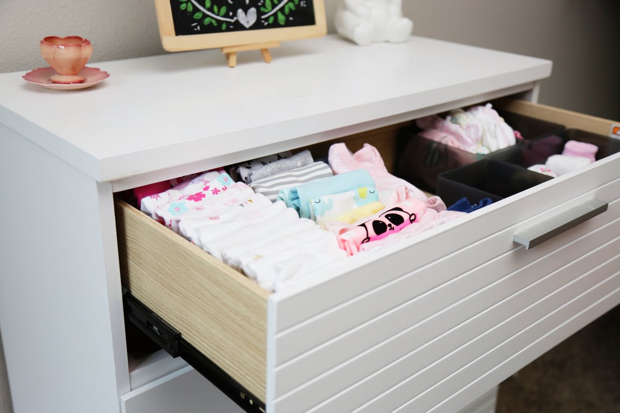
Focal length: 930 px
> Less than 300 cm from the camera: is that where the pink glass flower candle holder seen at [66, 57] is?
Yes
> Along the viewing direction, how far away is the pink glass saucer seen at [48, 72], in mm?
About 1409 mm
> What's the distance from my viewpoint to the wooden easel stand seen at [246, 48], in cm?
About 156.2 cm
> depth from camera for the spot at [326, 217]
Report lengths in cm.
About 127.7 cm
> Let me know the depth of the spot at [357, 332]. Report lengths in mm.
About 1083 mm
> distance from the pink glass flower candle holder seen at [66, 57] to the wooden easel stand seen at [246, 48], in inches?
About 13.2 in
